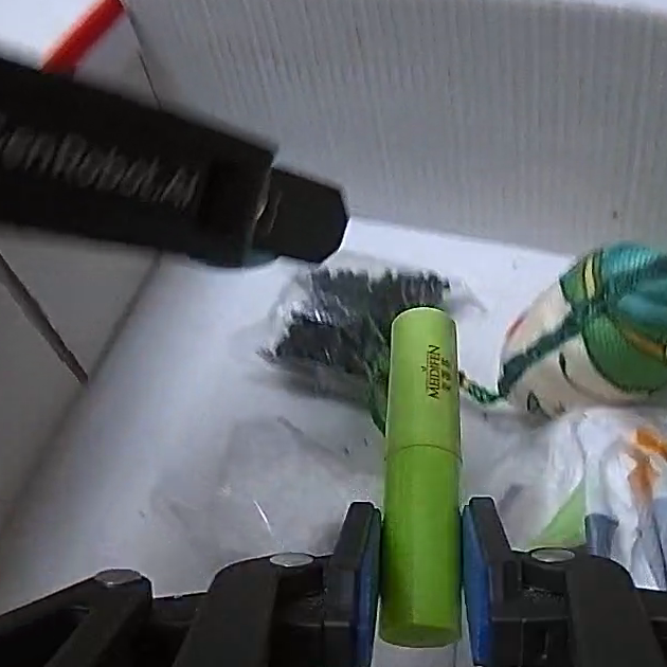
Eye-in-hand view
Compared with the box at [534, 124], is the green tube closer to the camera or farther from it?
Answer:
Closer.
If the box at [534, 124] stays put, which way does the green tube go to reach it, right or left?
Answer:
Right.
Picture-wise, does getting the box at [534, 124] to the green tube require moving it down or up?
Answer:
Down.
